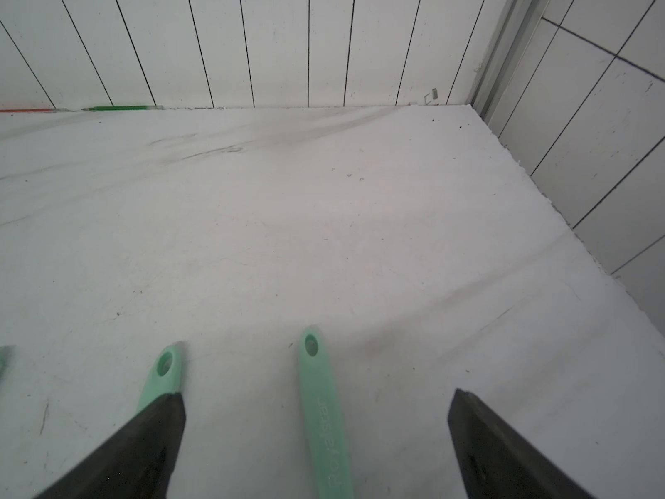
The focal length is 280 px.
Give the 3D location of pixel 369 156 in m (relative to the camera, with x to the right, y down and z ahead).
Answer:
(0.039, -0.095, 0.310)

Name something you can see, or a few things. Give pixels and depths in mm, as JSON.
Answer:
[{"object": "lettered mint handle", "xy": [326, 431], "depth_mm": 143}]

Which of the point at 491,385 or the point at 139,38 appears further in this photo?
the point at 139,38

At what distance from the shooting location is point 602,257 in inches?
10.11

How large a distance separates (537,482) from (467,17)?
1.438 feet

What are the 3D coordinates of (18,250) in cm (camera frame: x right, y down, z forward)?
(-24.5, 0.1, 20.1)

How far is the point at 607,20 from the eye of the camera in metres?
0.254

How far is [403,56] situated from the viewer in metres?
0.368

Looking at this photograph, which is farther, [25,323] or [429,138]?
[429,138]

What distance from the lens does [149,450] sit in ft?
0.247

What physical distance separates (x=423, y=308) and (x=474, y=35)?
1.155 feet

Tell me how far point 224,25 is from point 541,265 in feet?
1.289

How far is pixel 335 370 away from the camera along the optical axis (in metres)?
0.167

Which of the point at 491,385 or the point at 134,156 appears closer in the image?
the point at 491,385

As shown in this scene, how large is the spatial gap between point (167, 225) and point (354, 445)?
20.5 centimetres

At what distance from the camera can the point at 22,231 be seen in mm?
212

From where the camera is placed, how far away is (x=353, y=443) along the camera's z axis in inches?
5.74

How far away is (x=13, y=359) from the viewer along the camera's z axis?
0.154 meters
